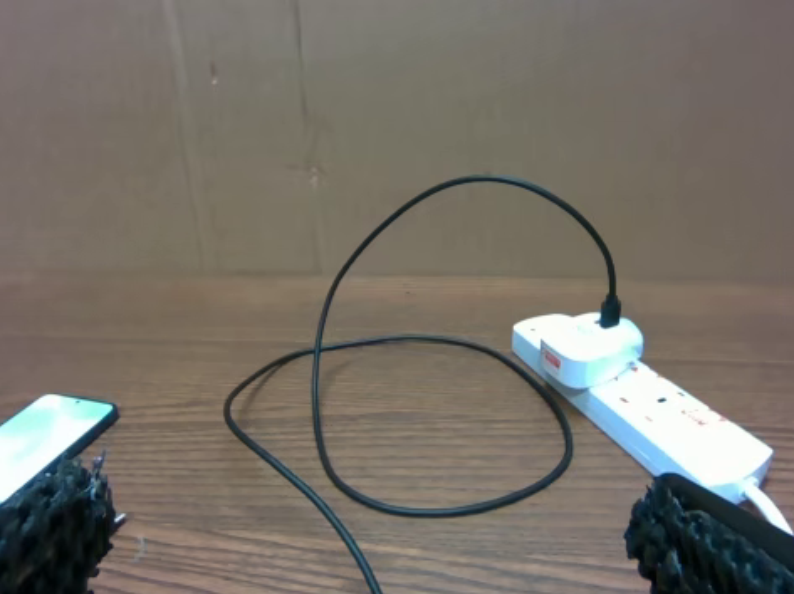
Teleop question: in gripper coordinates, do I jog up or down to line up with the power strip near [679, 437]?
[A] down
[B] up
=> A
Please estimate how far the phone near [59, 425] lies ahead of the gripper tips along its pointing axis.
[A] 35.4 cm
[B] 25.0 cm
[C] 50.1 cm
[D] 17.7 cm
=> B
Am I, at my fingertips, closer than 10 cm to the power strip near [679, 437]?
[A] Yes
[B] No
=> B
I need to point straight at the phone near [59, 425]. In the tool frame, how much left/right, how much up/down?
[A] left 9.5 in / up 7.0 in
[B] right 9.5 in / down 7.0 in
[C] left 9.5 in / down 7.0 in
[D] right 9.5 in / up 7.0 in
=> C
